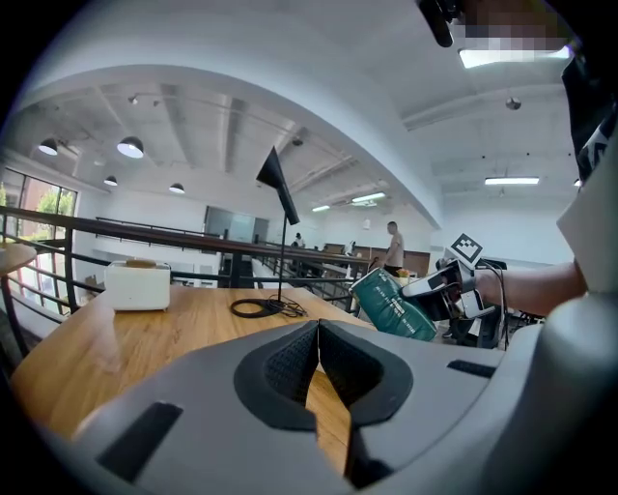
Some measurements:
What's the distance to the pack at (390, 305) from the camera position, in metres?
0.23

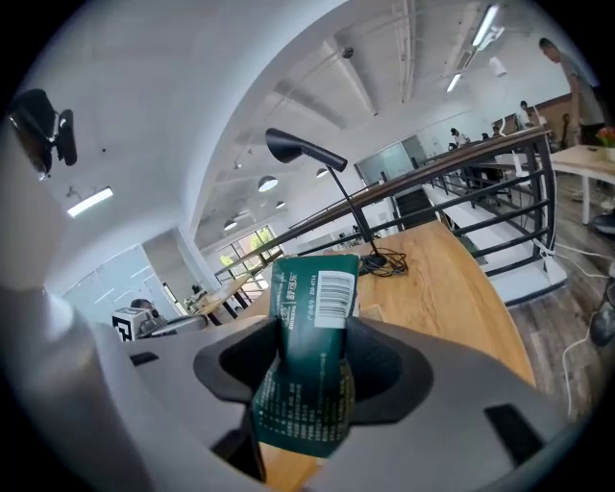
What's the distance to the pack at (310, 336) from the camera position, in metres?
0.09

